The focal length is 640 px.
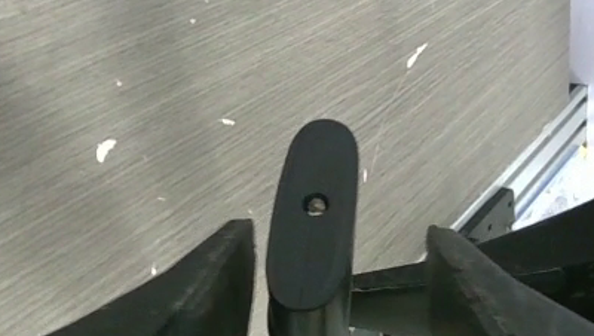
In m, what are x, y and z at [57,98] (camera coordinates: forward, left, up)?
(0.246, 0.089, 0.026)

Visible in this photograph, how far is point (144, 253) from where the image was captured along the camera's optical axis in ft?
0.953

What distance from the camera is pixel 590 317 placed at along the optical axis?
169mm

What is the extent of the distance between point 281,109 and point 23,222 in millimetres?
140

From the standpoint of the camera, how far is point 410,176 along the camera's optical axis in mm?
449

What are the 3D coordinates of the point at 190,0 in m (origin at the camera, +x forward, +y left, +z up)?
(0.283, 0.046, 0.073)

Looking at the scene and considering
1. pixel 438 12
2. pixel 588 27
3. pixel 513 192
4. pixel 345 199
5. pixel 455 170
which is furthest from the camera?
pixel 588 27

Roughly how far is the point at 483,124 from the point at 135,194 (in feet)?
1.084

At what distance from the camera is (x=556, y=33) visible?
1.979 feet

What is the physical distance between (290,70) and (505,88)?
10.84 inches

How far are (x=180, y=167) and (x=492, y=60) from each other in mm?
315

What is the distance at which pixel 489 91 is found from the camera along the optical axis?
0.515 m

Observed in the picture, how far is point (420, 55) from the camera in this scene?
0.429 m

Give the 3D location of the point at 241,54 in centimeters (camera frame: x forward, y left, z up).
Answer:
(31.0, 2.6, 5.5)

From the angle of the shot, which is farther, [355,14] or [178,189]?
[355,14]

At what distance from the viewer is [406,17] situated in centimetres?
40.8

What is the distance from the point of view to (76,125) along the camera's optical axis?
0.255 meters

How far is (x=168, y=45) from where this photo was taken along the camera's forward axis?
0.279m

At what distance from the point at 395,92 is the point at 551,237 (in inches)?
10.28

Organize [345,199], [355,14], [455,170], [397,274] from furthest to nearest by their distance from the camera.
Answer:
[455,170], [355,14], [397,274], [345,199]

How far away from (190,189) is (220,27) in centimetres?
7.6

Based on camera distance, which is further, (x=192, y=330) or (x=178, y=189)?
(x=178, y=189)

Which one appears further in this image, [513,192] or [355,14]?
[513,192]
